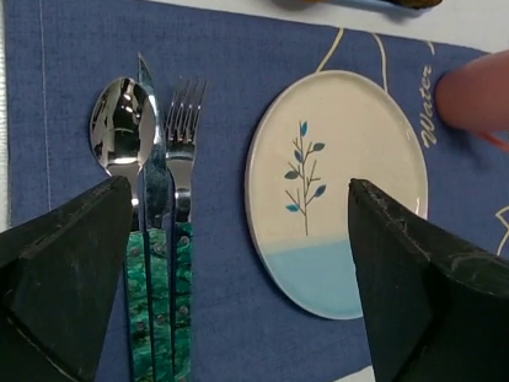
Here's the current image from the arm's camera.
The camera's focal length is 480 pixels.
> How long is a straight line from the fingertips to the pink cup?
Approx. 14.8 inches
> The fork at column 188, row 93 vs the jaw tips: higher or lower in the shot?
Higher
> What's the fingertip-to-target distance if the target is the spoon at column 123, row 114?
Approx. 6.5 inches
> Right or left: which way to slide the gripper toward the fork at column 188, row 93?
Left
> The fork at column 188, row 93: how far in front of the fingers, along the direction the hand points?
Approx. 6.2 inches
